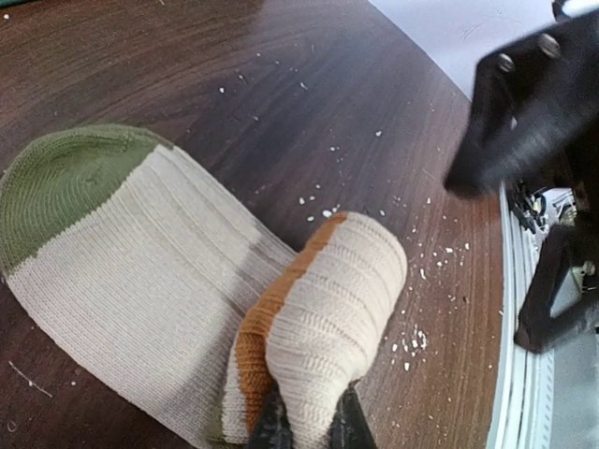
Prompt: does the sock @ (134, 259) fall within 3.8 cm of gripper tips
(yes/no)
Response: No.

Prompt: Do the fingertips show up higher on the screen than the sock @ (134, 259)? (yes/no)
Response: No.

